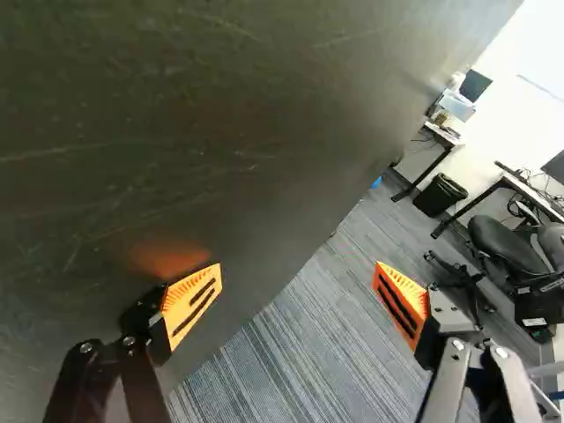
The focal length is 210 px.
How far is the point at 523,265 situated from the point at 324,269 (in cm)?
114.0

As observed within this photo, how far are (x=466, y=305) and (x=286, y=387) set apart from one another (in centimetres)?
157.7

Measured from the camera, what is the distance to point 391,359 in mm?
1058

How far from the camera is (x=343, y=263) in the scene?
1387 mm

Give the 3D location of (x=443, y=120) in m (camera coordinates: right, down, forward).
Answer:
(1.644, -1.082, 2.199)

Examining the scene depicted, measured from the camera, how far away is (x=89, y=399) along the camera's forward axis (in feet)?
0.28

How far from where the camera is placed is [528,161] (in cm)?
189.6

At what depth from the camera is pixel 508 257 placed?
46.26 inches

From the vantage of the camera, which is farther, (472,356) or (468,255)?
(468,255)

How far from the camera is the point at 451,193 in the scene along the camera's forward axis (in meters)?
2.23

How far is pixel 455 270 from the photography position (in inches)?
66.97

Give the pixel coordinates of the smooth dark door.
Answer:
(220, 133)

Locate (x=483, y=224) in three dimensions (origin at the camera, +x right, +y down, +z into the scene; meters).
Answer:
(1.279, 0.019, 1.354)

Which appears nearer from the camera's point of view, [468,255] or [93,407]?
[93,407]

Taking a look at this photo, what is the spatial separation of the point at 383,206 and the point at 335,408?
5.896 ft

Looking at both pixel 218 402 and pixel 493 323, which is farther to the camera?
pixel 493 323

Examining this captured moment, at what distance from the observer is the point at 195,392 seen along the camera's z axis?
69.9cm

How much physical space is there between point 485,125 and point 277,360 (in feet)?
9.24
